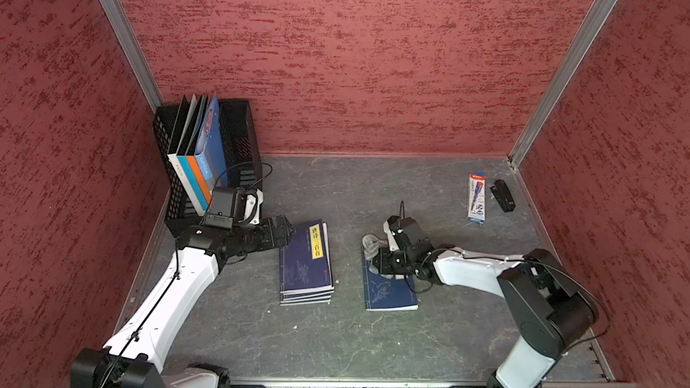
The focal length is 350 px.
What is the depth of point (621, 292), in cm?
81.9
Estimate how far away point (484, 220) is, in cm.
105.3
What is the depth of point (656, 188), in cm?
73.3
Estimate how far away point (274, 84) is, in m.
1.04
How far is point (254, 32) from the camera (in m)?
0.92
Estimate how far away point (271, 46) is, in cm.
94.5
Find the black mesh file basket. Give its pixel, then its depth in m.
(245, 156), 1.158 m
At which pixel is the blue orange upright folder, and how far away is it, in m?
(211, 151), 0.836 m
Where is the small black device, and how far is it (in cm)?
(499, 190), 109.7 cm
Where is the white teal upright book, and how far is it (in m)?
(178, 156), 0.803 m
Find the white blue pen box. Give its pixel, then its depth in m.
(476, 180), 1.156 m
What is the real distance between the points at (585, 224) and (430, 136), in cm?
51.0
